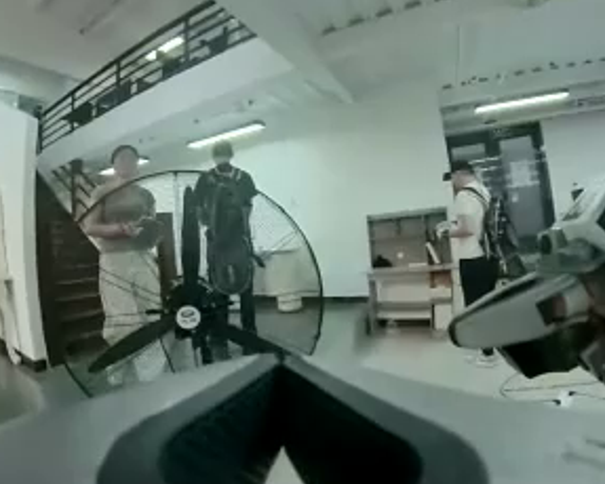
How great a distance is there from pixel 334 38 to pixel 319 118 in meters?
1.371

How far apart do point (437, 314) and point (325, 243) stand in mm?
1446

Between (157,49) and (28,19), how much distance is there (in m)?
3.386

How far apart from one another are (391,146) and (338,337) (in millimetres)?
2104

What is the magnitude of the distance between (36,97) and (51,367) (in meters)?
5.609

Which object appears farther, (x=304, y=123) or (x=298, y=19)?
(x=304, y=123)

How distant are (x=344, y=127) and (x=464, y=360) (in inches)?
105.73

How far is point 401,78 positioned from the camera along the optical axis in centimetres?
326.1

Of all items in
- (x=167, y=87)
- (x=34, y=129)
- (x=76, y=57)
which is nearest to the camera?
(x=34, y=129)

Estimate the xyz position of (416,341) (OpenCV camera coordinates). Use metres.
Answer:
(1.098, 0.980, 3.007)

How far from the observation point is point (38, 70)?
14.422 feet

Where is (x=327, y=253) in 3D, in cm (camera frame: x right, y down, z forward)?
(29.7, 13.9, 374.3)

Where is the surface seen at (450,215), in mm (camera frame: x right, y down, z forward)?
(1525, -247, 3155)

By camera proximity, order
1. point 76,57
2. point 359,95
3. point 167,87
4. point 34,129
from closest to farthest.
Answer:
1. point 34,129
2. point 167,87
3. point 359,95
4. point 76,57

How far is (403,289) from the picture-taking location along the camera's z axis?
3355mm

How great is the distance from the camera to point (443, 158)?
3.206 metres

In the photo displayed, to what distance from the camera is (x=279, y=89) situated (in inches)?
127.07

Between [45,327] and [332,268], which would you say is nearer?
[45,327]

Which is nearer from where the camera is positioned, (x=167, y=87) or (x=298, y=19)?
(x=298, y=19)

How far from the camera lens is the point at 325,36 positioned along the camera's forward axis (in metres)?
2.287

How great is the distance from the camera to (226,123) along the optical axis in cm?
377.7

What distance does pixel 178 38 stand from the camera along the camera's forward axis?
3212 mm

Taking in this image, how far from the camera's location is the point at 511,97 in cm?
333.6
